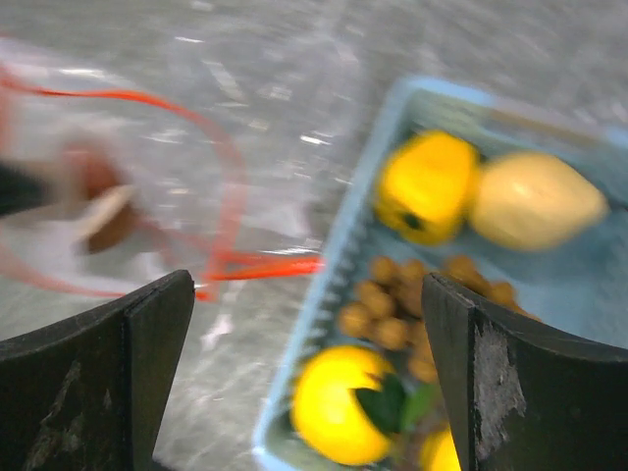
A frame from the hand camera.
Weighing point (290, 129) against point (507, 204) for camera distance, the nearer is point (507, 204).
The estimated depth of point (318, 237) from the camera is 0.358 meters.
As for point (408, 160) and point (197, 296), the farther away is point (197, 296).
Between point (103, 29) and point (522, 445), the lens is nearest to point (522, 445).
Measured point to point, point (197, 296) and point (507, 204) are 0.277 meters apart.
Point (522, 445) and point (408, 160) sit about 0.240 meters from each other.
